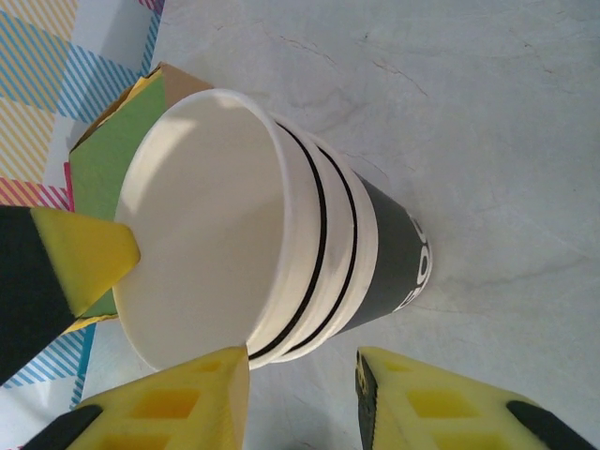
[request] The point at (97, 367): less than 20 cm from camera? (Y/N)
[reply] N
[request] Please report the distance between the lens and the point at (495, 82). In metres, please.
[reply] 0.200
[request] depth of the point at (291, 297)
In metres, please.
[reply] 0.093
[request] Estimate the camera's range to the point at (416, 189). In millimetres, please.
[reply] 221
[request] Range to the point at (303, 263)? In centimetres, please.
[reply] 9.3
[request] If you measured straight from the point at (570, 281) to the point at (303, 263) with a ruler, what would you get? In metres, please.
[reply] 0.148
